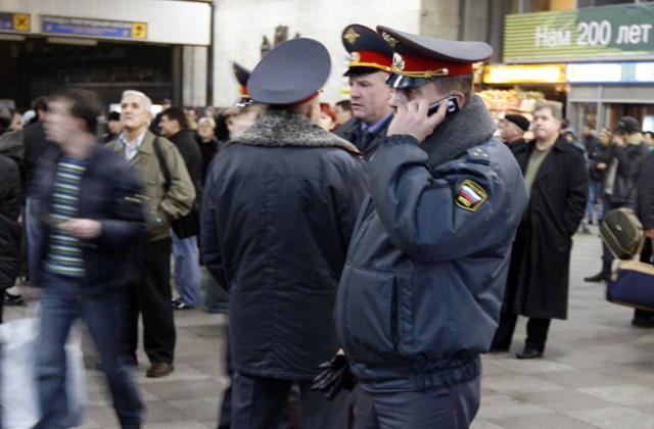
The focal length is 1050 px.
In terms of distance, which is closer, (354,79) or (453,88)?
(453,88)

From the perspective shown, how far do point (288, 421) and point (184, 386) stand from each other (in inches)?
94.4

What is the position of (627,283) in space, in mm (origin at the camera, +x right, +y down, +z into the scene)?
(2339, 536, 8133)

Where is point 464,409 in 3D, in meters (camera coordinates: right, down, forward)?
(0.42, 0.59, 3.19)

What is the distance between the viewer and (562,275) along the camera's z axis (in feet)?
26.7

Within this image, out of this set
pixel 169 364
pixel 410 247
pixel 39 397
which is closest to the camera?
pixel 410 247

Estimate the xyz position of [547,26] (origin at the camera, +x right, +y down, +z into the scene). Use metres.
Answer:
(4.86, -4.16, 23.09)

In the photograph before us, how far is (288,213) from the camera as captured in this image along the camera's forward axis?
4180mm

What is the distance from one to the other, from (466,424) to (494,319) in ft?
1.10

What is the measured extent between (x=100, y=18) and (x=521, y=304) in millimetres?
18322

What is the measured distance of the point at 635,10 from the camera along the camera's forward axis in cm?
2069

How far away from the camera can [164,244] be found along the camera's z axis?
711cm

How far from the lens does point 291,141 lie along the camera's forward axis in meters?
4.23

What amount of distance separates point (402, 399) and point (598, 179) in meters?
16.2

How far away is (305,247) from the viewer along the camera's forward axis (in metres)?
4.18

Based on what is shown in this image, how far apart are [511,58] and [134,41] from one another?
9.06 m

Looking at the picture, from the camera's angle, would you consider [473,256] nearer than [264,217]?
Yes

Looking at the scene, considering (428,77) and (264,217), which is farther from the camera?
(264,217)

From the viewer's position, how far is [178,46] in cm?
2838

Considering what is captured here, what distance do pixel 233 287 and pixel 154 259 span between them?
2838mm

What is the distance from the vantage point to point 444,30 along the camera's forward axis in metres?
23.9

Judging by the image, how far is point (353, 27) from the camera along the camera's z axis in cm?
571

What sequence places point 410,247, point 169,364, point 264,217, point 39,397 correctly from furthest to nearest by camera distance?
point 169,364
point 39,397
point 264,217
point 410,247
